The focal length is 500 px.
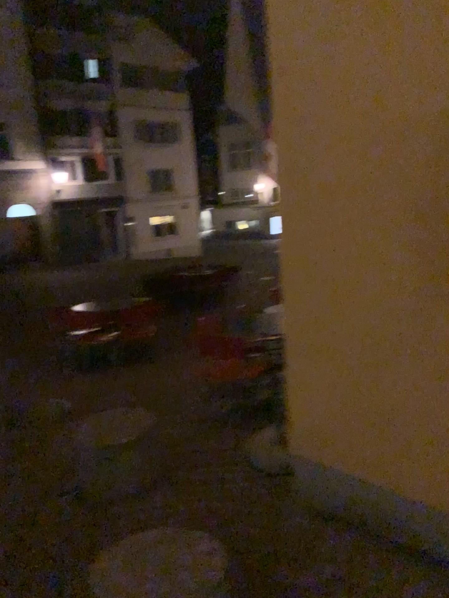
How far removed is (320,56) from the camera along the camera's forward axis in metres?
2.08

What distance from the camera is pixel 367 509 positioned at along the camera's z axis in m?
2.37

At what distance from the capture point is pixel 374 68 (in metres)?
1.93

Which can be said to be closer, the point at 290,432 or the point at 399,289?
the point at 399,289

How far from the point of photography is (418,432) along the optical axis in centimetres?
210

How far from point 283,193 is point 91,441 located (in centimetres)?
180

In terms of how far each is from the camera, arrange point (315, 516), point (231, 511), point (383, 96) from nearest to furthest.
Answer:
point (383, 96), point (315, 516), point (231, 511)

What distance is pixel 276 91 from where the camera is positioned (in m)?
2.27

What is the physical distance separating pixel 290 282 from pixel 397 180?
28.2 inches

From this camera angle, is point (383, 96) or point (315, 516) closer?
point (383, 96)

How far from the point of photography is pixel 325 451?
8.15ft

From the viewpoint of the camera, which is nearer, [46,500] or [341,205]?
[341,205]

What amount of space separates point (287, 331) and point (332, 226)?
61cm

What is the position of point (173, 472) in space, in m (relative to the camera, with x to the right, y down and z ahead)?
(-0.33, 1.16, 3.24)

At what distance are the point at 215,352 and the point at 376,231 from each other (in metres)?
2.21

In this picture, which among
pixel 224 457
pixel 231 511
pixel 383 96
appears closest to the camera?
pixel 383 96

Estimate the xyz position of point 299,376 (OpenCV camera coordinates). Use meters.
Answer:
(0.38, 0.42, 2.52)

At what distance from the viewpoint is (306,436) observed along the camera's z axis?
2.56m

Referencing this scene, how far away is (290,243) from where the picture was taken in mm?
2400

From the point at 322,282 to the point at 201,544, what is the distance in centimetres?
120

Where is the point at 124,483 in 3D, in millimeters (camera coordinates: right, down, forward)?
(-587, 1128, 2957)

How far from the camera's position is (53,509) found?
2854 mm

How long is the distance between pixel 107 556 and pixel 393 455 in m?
1.25
